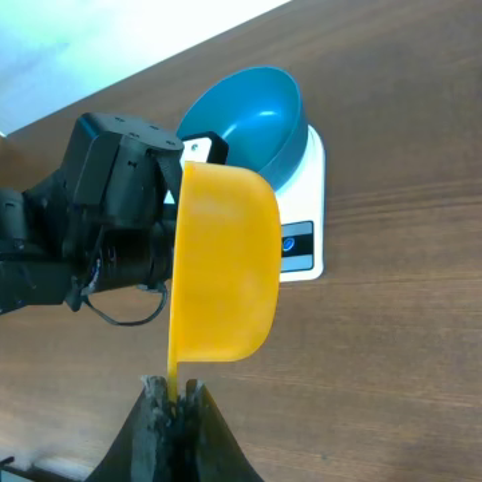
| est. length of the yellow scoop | 4.9 cm. |
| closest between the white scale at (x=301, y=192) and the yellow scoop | The yellow scoop. |
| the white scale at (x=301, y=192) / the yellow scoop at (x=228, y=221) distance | 41.1 cm. |
